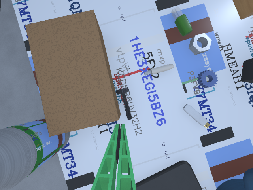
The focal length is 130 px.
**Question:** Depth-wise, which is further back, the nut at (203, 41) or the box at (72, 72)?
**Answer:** the nut

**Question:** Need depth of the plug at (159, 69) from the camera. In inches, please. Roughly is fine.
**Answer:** approximately 8 inches

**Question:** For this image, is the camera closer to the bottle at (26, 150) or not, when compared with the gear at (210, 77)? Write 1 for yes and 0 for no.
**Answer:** 1

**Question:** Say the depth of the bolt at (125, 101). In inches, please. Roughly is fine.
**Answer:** approximately 7 inches

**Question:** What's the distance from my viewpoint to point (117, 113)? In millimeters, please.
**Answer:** approximately 145 millimeters

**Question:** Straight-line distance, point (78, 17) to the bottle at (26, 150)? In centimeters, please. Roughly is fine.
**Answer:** approximately 15 centimeters

